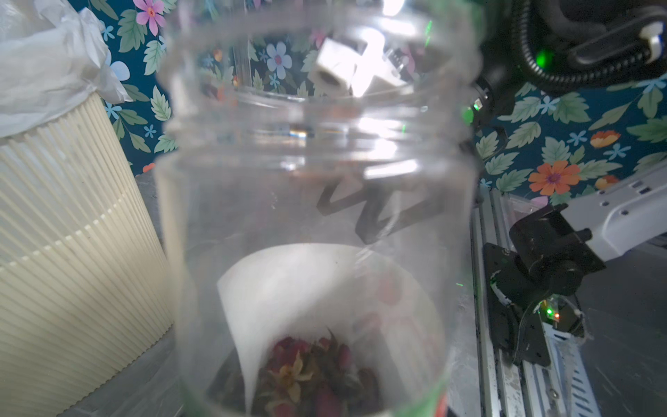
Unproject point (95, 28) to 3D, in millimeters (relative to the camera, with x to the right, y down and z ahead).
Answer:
(-163, -123, 167)

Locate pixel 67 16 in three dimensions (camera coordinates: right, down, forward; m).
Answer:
(-0.161, -0.115, 0.147)

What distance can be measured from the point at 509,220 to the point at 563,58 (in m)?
0.467

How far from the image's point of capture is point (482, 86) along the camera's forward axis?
0.692 feet

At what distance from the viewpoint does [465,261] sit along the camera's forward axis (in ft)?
1.471

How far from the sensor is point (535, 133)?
52.1 cm

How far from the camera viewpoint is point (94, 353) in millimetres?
235

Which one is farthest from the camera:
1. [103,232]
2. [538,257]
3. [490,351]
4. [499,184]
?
[499,184]

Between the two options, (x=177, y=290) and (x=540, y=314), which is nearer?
(x=177, y=290)

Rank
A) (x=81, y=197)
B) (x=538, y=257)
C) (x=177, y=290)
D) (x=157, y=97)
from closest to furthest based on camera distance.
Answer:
(x=81, y=197) < (x=177, y=290) < (x=538, y=257) < (x=157, y=97)

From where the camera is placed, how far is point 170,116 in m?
0.577

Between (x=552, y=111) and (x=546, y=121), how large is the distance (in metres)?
0.019

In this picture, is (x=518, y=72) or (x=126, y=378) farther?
(x=126, y=378)

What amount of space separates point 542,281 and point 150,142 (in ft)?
2.555

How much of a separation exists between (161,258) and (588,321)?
0.630m

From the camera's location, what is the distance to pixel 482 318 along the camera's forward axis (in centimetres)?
36.8

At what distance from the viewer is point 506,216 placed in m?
0.546

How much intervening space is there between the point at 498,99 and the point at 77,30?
318mm

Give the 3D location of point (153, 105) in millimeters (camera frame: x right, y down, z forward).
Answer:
(-386, -225, 532)

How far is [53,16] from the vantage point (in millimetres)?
156

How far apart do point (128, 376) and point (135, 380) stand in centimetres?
1.2

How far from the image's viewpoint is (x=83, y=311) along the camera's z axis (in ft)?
0.664

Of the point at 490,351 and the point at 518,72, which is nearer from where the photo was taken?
the point at 518,72
